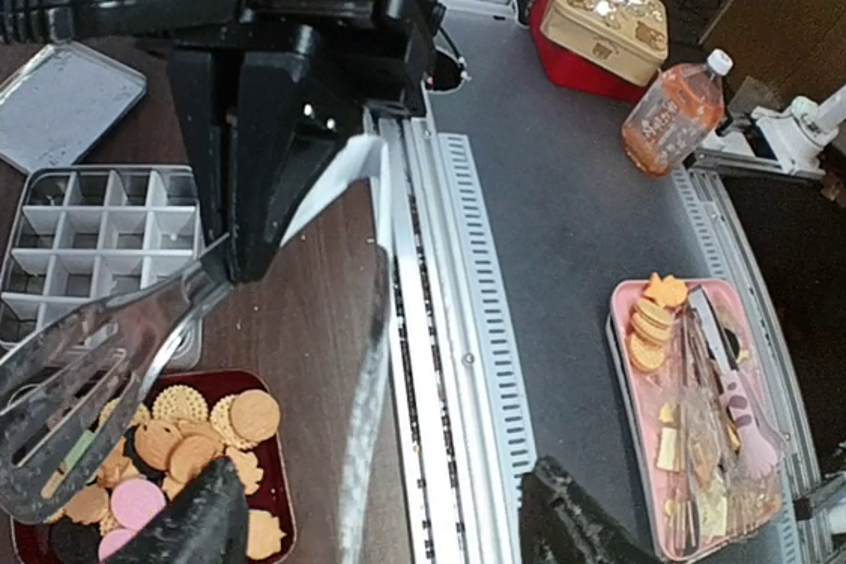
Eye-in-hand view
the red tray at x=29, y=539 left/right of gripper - left
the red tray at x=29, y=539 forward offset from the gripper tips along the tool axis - 9.2 cm
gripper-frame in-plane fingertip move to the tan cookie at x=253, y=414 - left: 10.5 cm, down: 21.0 cm
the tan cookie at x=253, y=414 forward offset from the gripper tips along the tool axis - 22.0 cm
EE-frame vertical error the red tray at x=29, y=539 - down: 26.8 cm
